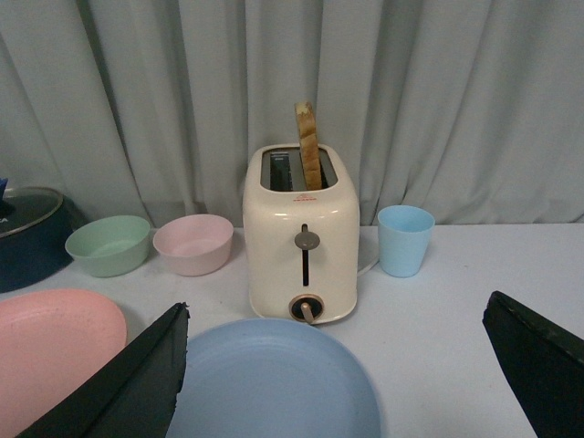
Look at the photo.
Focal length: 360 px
* **the blue plate near 265,378 forward separation from the fingertips along the gripper's axis:** 16.6 cm.
* **gripper-closest of the pink plate near 59,333 and the cream toaster:** The cream toaster.
* **TCP correction for the blue plate near 265,378:** 3.7 cm to the left, then 25.4 cm down.
